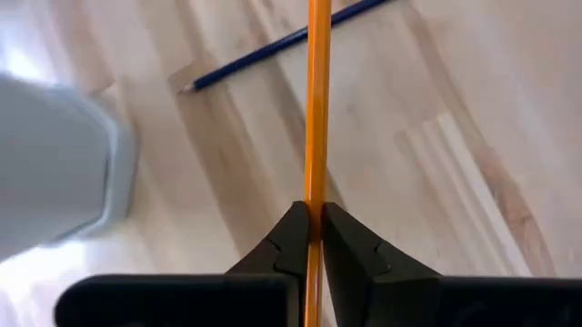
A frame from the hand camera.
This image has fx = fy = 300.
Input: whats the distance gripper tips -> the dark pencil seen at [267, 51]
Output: about 0.153 m
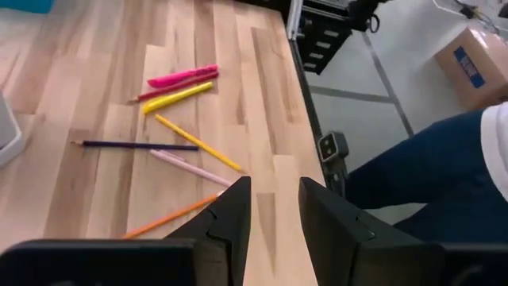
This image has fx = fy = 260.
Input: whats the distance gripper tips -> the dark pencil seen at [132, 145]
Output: about 0.334 m
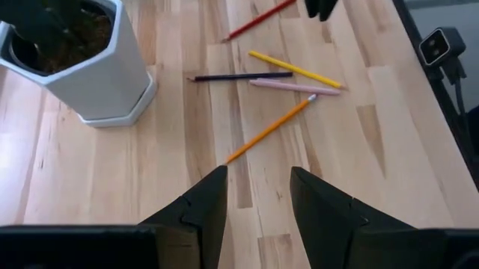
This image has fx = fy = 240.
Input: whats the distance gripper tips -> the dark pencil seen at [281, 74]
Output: about 0.324 m
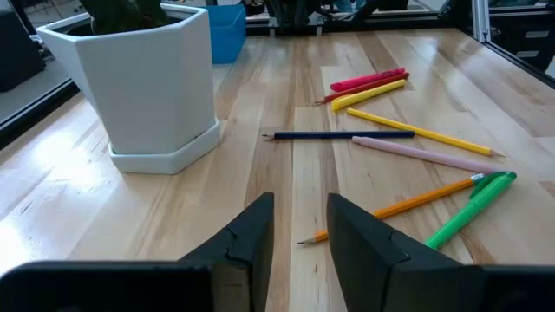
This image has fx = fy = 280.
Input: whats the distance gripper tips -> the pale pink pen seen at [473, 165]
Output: about 0.249 m
